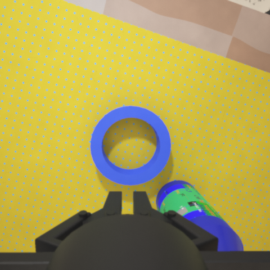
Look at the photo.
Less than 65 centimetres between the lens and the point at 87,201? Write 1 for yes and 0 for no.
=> 1
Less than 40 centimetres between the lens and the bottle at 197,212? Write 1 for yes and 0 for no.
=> 1
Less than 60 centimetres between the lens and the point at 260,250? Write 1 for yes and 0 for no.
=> 1
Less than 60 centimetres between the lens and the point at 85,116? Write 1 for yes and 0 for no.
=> 1
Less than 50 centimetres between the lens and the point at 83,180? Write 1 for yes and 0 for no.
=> 1
